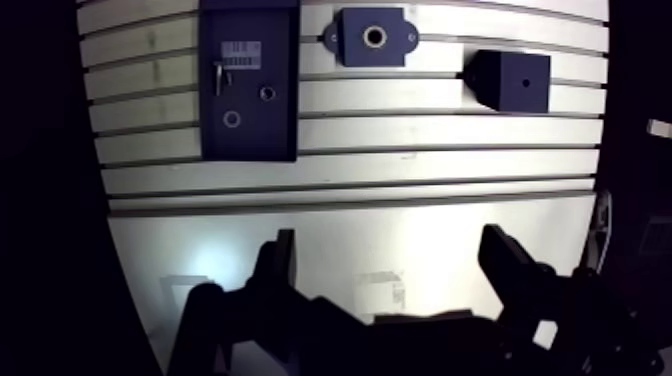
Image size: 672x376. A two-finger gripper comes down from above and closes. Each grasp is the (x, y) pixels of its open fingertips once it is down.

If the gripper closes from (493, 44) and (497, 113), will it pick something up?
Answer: Yes

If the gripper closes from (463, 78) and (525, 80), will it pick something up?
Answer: No

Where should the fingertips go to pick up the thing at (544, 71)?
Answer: [[506, 114], [509, 45]]

